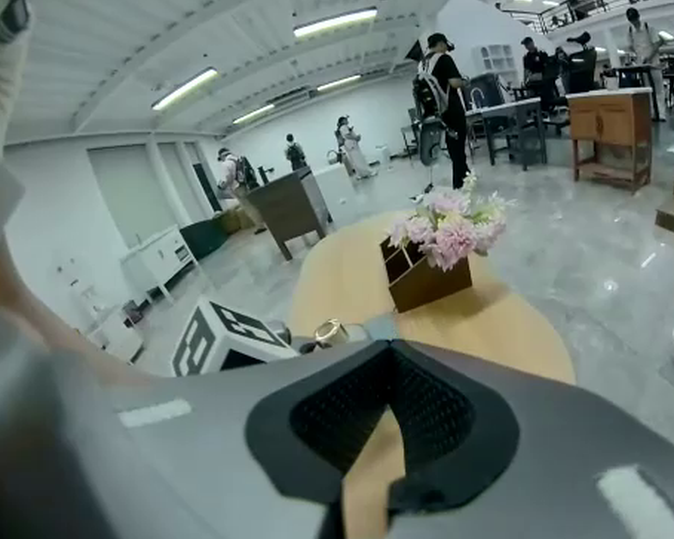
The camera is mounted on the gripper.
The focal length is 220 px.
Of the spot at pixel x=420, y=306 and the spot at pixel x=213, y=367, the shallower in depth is the spot at pixel x=213, y=367.
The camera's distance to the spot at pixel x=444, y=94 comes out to one thousand three hundred thirteen millimetres.
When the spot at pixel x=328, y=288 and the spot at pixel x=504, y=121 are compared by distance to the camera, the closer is the spot at pixel x=328, y=288.
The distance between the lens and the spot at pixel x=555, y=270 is seven hundred fourteen millimetres.
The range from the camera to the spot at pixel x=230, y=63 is two thousand five hundred eighty-four millimetres.
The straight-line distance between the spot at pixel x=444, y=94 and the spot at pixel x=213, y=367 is two thousand seventy-seven millimetres.
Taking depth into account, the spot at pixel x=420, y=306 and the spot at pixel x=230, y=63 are four thousand three hundred seven millimetres apart.
